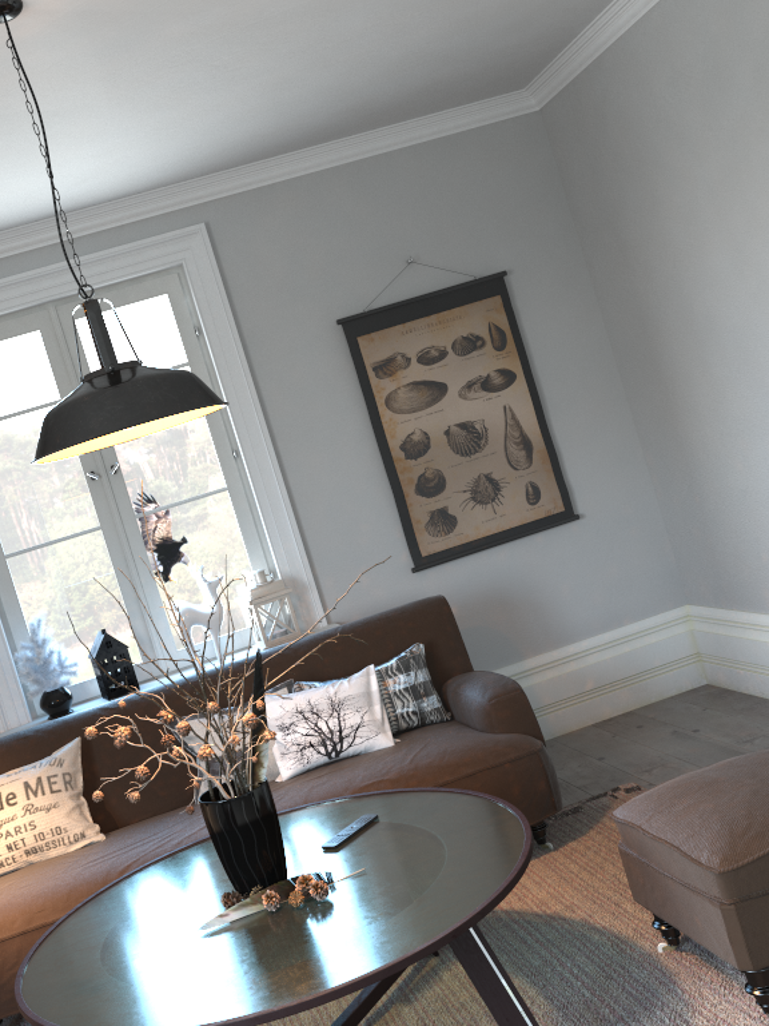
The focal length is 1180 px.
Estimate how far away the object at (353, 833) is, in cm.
317.2
